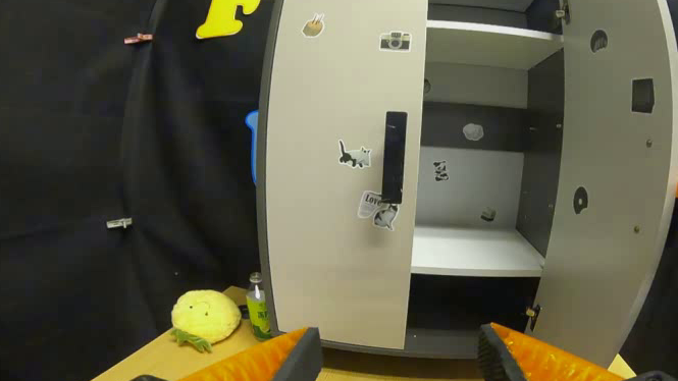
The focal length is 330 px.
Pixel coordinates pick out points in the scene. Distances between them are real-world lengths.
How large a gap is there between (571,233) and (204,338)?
2.686ft

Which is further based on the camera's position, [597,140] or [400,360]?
[400,360]

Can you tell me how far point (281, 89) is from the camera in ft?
1.676

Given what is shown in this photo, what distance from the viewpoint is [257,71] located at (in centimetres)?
90.8

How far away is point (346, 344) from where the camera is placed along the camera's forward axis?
0.586 metres

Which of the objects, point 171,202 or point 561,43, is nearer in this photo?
point 561,43

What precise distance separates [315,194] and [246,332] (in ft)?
1.797

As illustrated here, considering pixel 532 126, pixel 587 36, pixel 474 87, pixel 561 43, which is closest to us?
pixel 587 36

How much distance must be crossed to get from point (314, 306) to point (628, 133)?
1.911 ft

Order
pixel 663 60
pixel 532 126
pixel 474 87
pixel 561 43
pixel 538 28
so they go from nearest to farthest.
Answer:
pixel 663 60
pixel 561 43
pixel 538 28
pixel 532 126
pixel 474 87

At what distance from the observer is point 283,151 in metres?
0.529

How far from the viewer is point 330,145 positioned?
0.504 metres

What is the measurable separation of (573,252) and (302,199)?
1.405 ft

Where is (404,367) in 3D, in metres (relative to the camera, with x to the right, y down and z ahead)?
(0.130, 0.465, 0.639)

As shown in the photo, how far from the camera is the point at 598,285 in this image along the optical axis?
0.905 ft

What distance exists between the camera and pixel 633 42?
194mm

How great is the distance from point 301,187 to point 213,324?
493 millimetres

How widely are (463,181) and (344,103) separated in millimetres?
413

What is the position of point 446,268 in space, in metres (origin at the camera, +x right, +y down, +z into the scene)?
(0.176, 0.152, 0.514)

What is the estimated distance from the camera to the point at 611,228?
0.266 meters

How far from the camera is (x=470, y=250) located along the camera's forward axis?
0.593 meters

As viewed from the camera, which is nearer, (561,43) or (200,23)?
(561,43)

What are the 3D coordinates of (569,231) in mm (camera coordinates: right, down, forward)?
(325, 72, 378)
